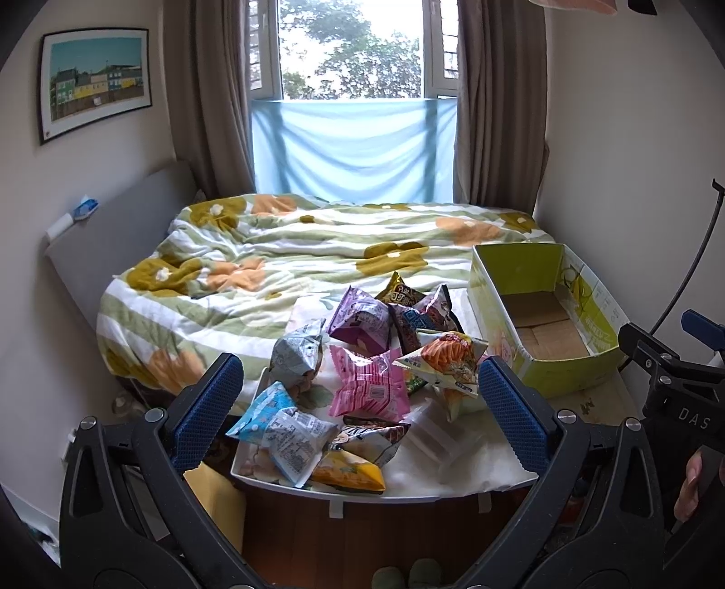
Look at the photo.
How far into the scene is the small white table at pixel <453, 476>, counting from the camera? 289 millimetres from the camera.
For the bed at pixel <317, 254> and the empty green cardboard box at pixel <544, 313>, how much farther from the camera is the first? 647 millimetres behind.
Give me the range from the camera to pixel <341, 286>. The camera is 989 millimetres from pixel <341, 286>.
